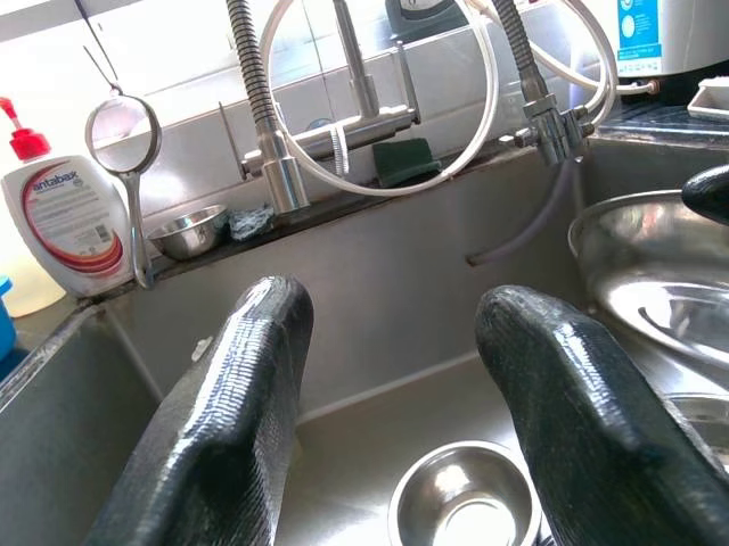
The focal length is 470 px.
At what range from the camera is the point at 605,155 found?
445 millimetres

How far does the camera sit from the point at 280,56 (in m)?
0.477

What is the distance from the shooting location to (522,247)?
526 mm

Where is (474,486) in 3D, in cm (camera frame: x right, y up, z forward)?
(8.8, -18.4, 39.0)

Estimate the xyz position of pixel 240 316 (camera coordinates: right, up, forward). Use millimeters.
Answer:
(-22, -7, 75)

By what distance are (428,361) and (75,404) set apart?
14.34 inches

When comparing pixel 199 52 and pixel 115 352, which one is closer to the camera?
pixel 115 352

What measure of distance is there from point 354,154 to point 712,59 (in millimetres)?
341

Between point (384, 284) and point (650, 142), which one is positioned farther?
point (384, 284)

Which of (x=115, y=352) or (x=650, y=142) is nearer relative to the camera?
(x=650, y=142)

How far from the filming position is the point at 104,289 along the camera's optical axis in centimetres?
44.0

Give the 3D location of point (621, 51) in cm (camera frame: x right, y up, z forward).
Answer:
(26.5, 23.6, 47.9)

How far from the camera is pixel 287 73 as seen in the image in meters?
0.481

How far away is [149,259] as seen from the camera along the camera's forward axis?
0.456 meters

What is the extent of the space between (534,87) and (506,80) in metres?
0.162

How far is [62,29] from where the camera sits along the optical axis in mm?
445

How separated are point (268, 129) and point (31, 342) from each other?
0.929ft

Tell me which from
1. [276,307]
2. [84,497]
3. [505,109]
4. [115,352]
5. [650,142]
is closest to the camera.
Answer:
[276,307]

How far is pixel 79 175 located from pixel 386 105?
0.307 metres

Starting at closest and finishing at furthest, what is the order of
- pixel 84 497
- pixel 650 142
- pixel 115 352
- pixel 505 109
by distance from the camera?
pixel 84 497 < pixel 650 142 < pixel 115 352 < pixel 505 109

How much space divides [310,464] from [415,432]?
0.388ft

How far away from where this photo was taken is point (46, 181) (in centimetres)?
40.6

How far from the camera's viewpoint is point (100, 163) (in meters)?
0.448
